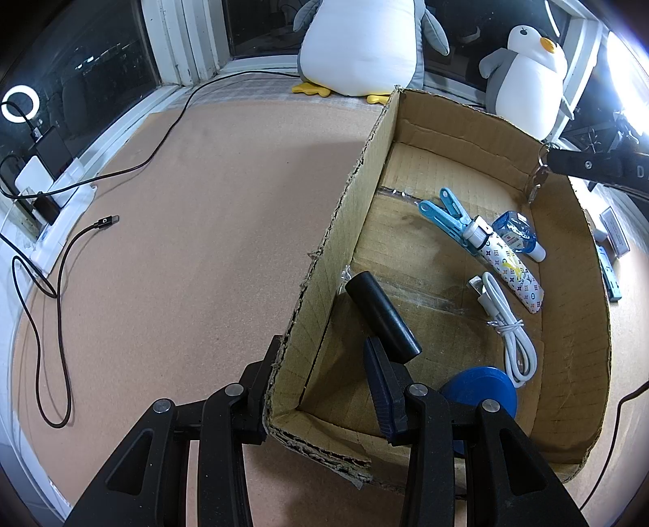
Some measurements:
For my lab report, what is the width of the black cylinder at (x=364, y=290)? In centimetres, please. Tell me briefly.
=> Somewhere near 1.6 centimeters.
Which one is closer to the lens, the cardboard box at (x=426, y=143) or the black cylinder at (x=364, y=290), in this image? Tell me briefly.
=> I'd say the black cylinder.
